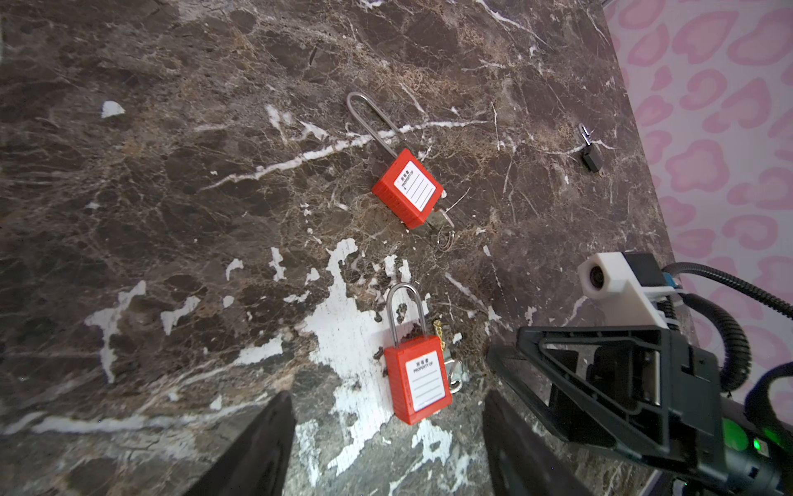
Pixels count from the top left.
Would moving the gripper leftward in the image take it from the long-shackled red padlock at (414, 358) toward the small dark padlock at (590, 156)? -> no
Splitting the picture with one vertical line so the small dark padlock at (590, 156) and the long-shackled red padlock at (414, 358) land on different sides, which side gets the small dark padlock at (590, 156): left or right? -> right
